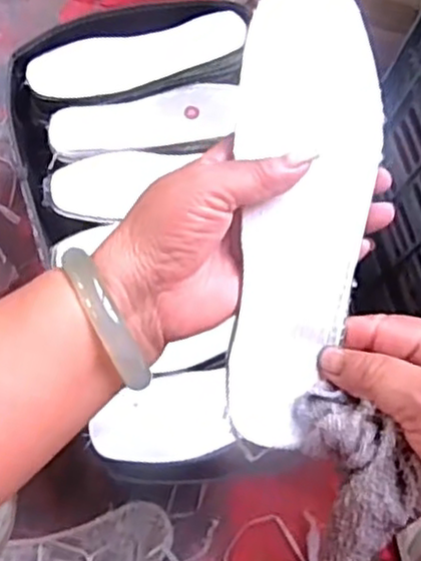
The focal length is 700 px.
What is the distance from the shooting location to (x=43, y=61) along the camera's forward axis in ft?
2.41

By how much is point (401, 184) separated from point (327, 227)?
332 millimetres

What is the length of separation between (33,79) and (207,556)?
0.54m

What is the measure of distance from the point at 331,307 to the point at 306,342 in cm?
2.1

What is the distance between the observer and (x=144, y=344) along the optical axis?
334 millimetres

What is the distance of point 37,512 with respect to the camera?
2.569 ft

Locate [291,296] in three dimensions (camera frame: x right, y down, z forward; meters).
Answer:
(0.039, 0.007, 0.352)

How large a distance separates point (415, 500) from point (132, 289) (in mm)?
160

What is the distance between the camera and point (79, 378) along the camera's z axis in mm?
312

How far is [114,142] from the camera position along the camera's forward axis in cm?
71.1

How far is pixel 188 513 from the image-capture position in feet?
2.57

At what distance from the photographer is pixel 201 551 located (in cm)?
77.0

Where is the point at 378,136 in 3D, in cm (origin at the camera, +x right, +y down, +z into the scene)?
(8.2, -7.2, 35.2)

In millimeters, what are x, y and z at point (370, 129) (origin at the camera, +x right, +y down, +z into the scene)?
(79, -75, 351)

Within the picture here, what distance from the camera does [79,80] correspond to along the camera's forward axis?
739 mm

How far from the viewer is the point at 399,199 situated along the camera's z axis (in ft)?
2.17

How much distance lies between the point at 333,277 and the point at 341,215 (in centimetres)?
3.1
